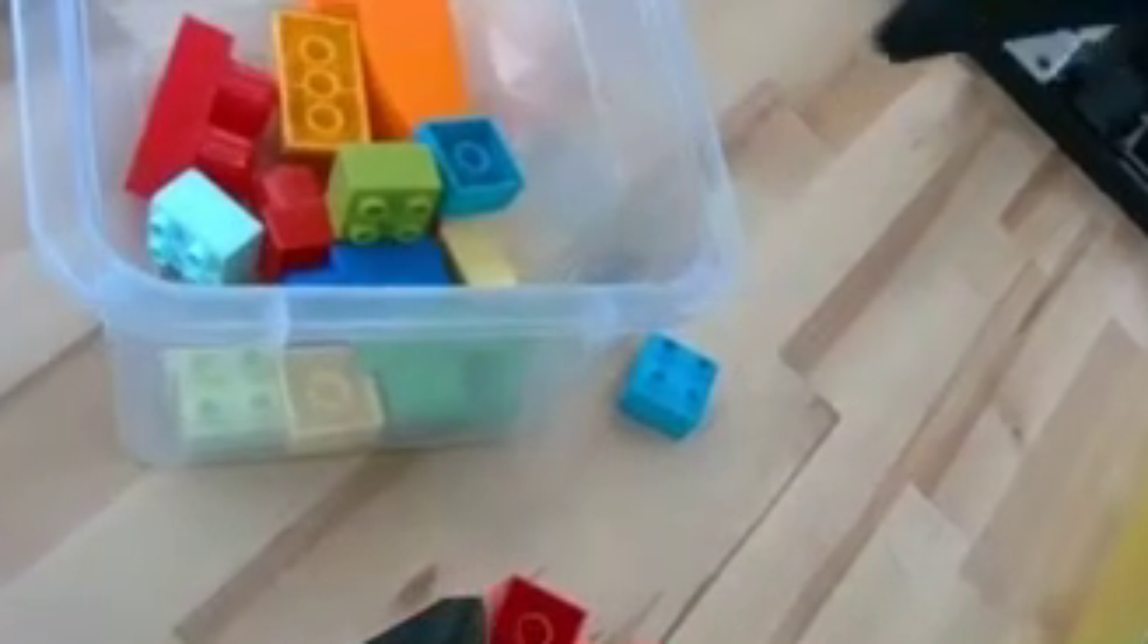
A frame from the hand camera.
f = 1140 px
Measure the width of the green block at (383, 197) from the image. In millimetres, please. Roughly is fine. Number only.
38
